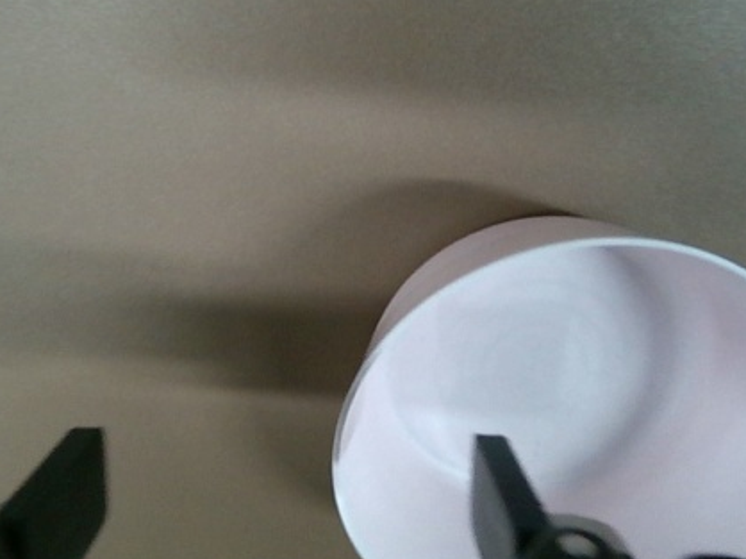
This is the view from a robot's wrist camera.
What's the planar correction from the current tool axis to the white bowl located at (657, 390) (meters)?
0.106 meters right / 0.008 meters up
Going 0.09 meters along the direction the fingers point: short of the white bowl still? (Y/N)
N
